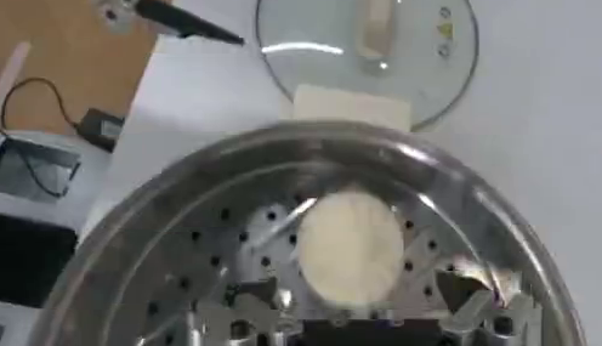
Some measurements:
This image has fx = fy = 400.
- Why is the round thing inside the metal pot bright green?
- It isn't green; the round thing in the pot is a pale cream colour.
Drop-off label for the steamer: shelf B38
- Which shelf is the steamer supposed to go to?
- Shelf B38
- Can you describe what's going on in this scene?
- A shiny metal steamer pot with a perforated bottom sits on a white table, with a pale round item inside it. A clear glass lid lies behind the pot, and parts of a robot gripper show along the bottom edge. Off to the left there is a brown surface, along with a black cable and some dark objects.
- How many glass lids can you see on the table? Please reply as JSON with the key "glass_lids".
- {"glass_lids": 1}
- I want to know how far point (418, 125) is from the camera. Report lengths in centimetres.
- Roughly 47.3 cm
